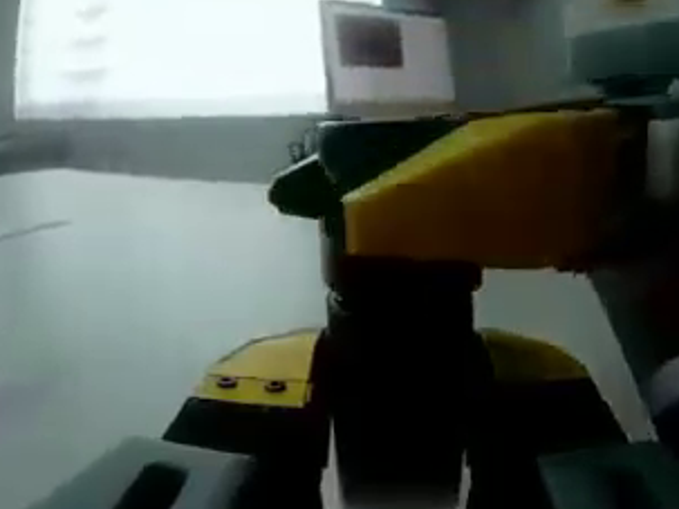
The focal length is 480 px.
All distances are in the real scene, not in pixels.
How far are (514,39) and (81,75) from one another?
1.597m

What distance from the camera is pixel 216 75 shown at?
138.8 centimetres

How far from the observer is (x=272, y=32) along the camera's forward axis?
1291mm

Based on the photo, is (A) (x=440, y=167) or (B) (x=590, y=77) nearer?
(A) (x=440, y=167)

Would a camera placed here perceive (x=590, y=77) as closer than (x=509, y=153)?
No

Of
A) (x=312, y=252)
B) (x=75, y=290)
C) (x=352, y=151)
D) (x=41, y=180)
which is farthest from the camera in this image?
(x=41, y=180)

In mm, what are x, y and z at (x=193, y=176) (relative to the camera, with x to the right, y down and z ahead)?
(-481, -241, 1503)

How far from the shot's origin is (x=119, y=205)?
69.3 cm

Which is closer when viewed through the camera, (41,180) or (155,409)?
(155,409)

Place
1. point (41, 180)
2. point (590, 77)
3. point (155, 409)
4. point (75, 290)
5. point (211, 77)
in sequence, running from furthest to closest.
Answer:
point (211, 77), point (41, 180), point (75, 290), point (155, 409), point (590, 77)

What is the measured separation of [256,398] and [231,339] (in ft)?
0.648

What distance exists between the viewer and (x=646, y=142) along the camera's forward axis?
3.24 inches

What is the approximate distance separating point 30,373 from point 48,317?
8.0 centimetres

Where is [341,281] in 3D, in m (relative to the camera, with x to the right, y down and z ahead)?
(0.000, 0.006, 0.102)

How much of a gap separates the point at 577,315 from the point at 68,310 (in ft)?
1.124

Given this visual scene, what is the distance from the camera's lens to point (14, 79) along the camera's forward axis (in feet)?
5.815

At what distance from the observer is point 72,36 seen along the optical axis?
1.586 metres

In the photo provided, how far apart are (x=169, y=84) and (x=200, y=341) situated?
141.9 cm

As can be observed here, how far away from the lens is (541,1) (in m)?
0.979

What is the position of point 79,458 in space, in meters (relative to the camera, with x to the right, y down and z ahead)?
(-0.103, 0.089, 0.159)

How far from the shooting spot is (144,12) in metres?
1.436

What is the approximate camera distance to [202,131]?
1.450 metres

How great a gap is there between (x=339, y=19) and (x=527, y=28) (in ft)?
1.602
